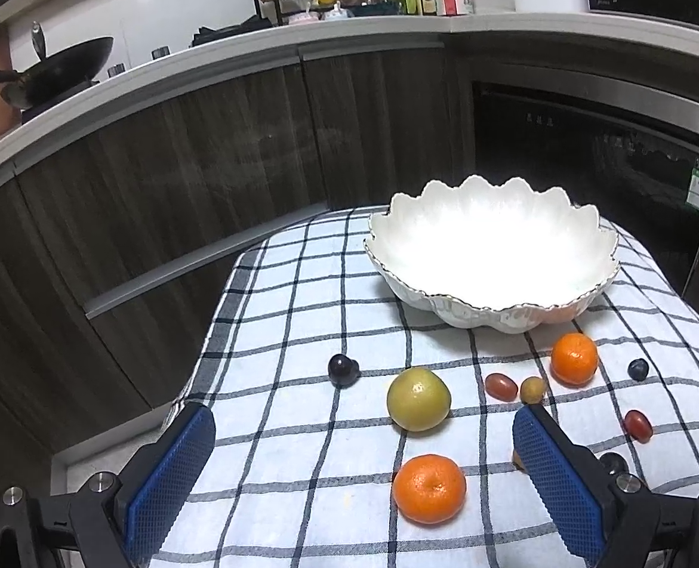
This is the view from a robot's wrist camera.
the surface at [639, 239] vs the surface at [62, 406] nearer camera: The surface at [639, 239]
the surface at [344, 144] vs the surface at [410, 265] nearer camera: The surface at [410, 265]
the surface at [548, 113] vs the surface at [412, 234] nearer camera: The surface at [412, 234]
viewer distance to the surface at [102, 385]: 70.9 cm
